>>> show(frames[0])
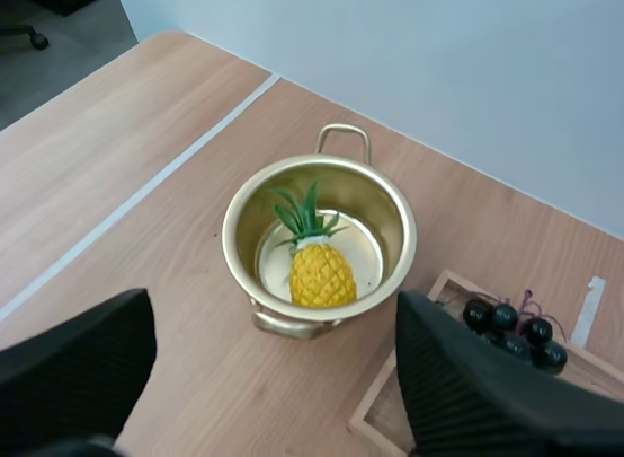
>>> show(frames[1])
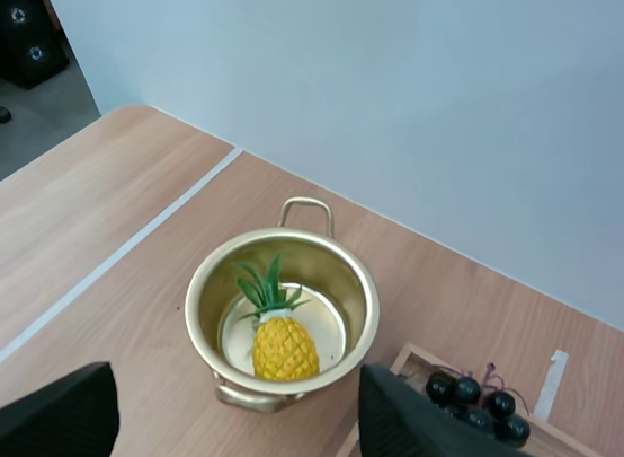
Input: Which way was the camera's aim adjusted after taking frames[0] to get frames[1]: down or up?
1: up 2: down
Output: 1
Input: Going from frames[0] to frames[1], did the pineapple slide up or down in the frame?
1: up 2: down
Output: 2
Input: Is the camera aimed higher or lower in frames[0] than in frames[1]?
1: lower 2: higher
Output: 1
